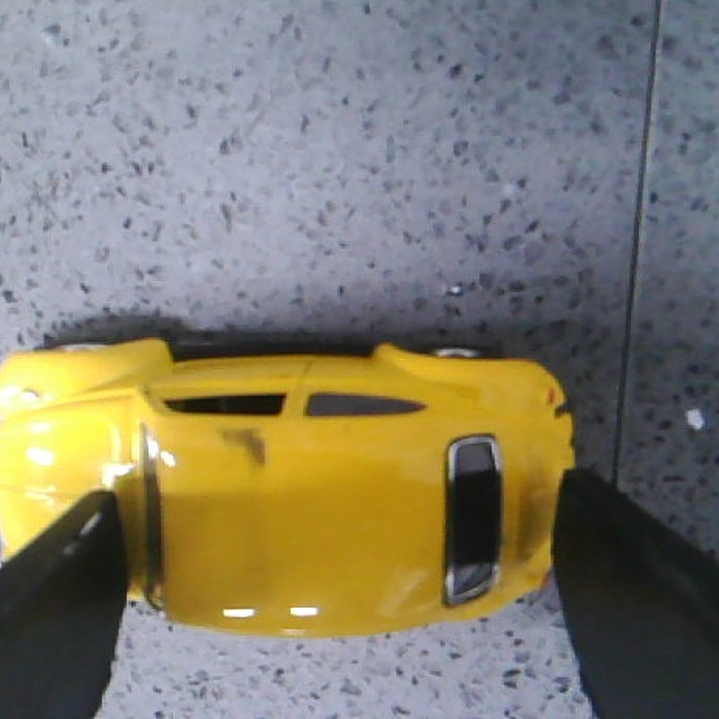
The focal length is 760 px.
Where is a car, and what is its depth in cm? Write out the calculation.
Pixel: (303, 494)
Endpoints: (276, 634), (282, 355)
Size in pixels = √((282 − 276)² + (634 − 355)²) = 279 px
Real size ≈ 4.3 cm
Depth = focal length × real size / size in pixels = 760 × 4.3 / 279 = 11.7 cm
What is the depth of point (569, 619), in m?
0.11
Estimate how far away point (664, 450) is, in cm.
14.5
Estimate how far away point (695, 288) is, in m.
0.14
